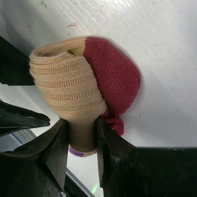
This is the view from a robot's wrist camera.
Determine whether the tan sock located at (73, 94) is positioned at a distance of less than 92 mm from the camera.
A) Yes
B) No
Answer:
B) No
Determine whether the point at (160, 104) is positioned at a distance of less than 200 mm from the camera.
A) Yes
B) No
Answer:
A) Yes
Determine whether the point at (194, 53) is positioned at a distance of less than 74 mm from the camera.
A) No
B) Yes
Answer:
A) No
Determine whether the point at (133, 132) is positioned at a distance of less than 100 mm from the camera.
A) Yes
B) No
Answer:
B) No
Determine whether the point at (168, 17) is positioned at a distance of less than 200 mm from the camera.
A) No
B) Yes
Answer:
B) Yes
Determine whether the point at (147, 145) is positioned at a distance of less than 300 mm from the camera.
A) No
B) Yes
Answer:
B) Yes
